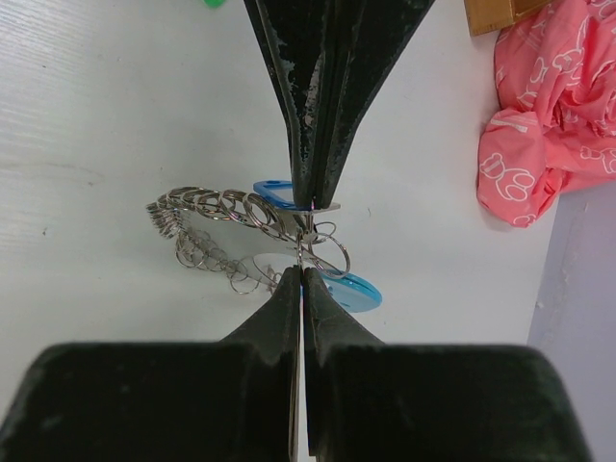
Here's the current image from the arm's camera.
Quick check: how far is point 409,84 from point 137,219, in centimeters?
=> 28.7
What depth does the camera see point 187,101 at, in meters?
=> 0.264
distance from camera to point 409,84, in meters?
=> 0.376
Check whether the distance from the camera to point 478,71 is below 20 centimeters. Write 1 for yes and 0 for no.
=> 0
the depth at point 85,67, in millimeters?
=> 229
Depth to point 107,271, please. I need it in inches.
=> 9.9
